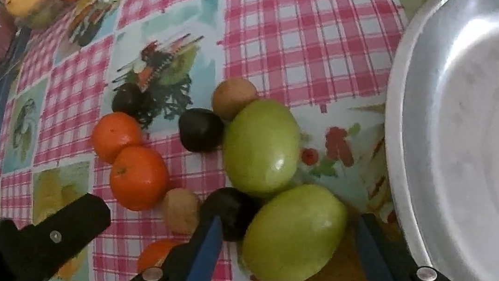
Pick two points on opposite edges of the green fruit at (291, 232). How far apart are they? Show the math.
Real span ~ 3.7 cm
Opposite edges: (264, 205), (324, 265)
Span in the image = sqrt((324 - 264)**2 + (265 - 205)**2) = 85 px
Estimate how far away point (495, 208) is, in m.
0.120
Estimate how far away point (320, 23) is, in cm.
17.2
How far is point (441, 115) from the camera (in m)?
0.139
